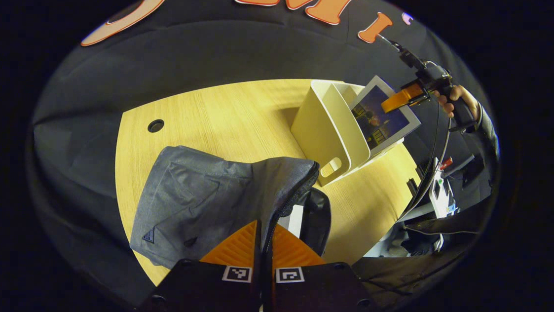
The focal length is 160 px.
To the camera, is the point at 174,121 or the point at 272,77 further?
the point at 272,77

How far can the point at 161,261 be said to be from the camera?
180 mm

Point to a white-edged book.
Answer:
(296, 220)

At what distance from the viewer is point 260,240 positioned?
101 millimetres

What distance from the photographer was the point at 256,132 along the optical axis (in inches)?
17.58

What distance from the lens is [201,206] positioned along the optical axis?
28.2 cm

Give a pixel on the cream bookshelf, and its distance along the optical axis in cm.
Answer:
(327, 130), 34.0 cm

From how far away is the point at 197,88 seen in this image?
1.538ft

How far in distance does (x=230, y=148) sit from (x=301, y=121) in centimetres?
20.9

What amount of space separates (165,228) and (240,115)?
1.337ft

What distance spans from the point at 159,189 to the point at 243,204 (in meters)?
0.193

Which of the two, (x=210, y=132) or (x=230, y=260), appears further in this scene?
(x=210, y=132)

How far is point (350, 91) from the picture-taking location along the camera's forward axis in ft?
1.342

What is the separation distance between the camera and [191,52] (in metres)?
0.307

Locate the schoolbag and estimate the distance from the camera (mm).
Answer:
(203, 199), 291 mm

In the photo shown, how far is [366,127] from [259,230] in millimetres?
376

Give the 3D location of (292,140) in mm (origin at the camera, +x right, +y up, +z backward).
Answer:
(46, 51, -465)

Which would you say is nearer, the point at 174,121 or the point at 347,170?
the point at 347,170

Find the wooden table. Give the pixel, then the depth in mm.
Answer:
(223, 115), 450 mm

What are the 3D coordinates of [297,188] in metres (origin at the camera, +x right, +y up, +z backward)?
(0.018, -0.032, -0.133)

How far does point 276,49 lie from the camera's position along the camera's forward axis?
0.430 metres
